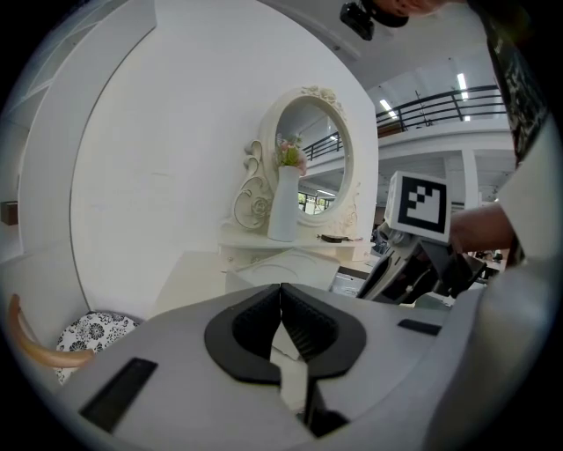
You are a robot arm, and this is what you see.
Input: Find the real distance, not the image one, between point (380, 182) and point (218, 244).
A: 5032 millimeters B: 3120 millimeters C: 8114 millimeters
Output: A: 5032 millimeters
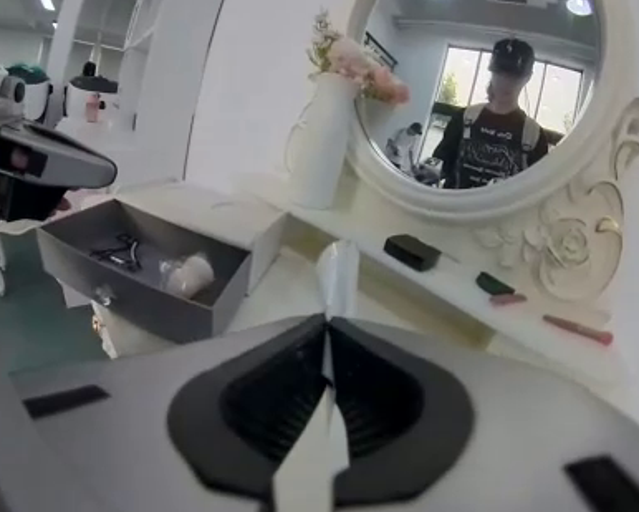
Input: Find the real distance, not the image one, between point (413, 35) and point (139, 103).
A: 542 millimeters B: 1006 millimeters
Output: B: 1006 millimeters
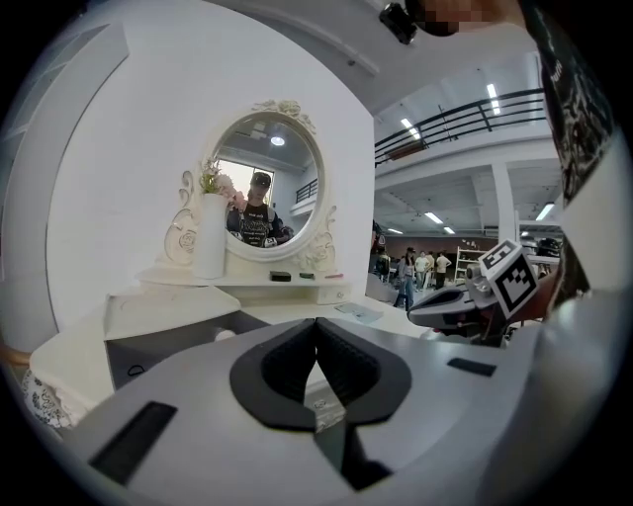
Input: Find the real distance, not the image one, between point (347, 160) and point (292, 128).
A: 1235 millimeters B: 633 millimeters C: 324 millimeters D: 166 millimeters
Output: C: 324 millimeters
